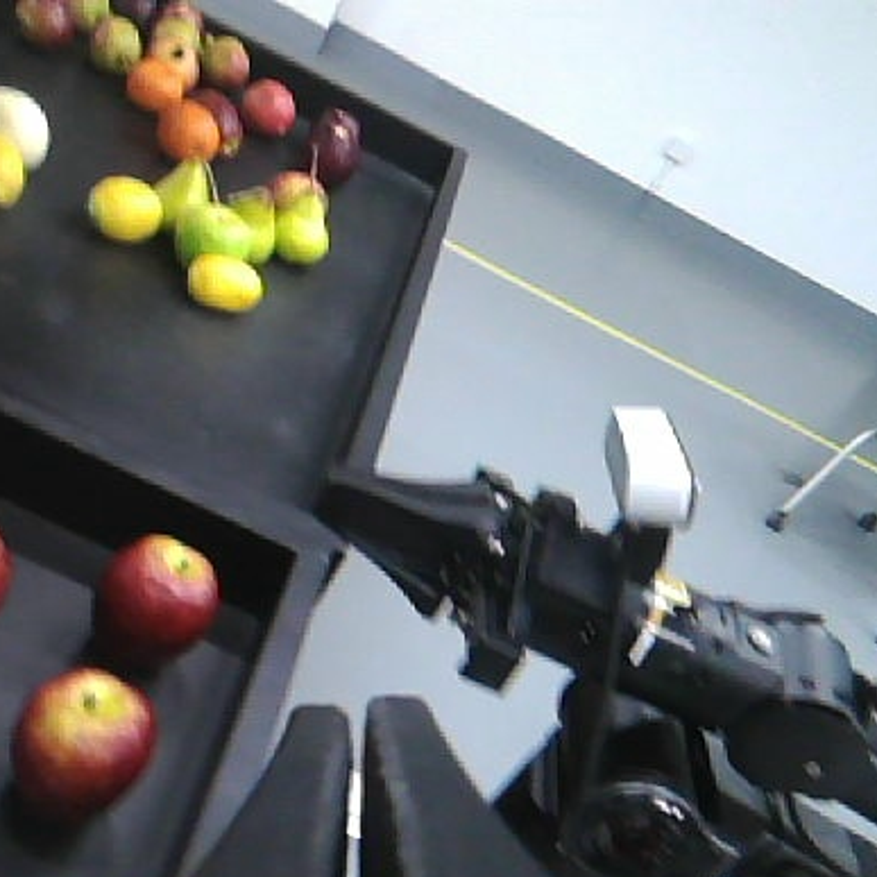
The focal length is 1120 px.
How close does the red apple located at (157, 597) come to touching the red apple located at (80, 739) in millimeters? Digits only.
75
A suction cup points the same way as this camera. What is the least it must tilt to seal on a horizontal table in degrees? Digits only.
63
